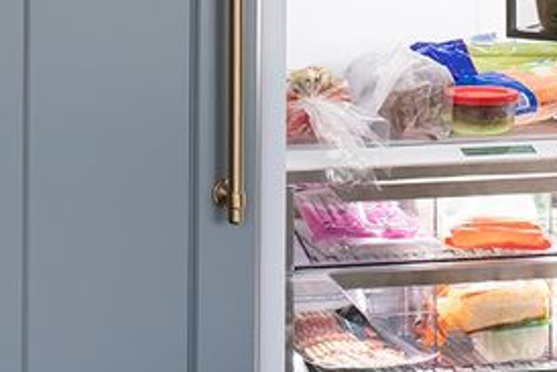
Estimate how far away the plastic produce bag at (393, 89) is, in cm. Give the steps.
Edge pixels: (346, 85), (453, 85)
True span ~ 14.3 cm
Span in the image = 453 - 346 = 107 px
Focal length ~ 2240 px
Distance from the camera = focal length * true span / span in the image = 2240 * 14.3 / 107 = 299.4 cm
